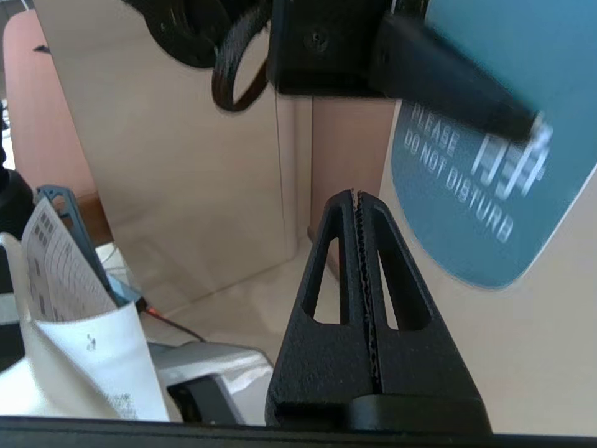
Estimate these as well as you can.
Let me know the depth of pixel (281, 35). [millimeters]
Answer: roughly 154mm
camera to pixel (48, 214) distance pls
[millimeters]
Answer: roughly 343mm
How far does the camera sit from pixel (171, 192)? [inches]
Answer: roughly 33in
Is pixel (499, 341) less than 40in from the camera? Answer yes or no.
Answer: yes
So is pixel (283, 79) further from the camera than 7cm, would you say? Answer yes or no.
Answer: yes
